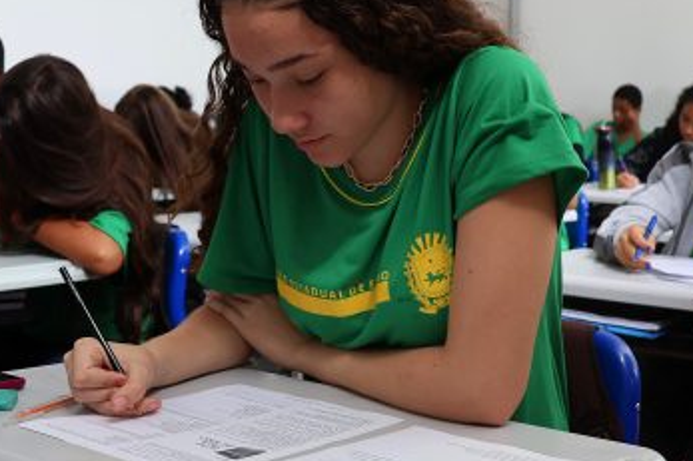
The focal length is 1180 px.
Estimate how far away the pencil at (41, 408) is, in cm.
111.5
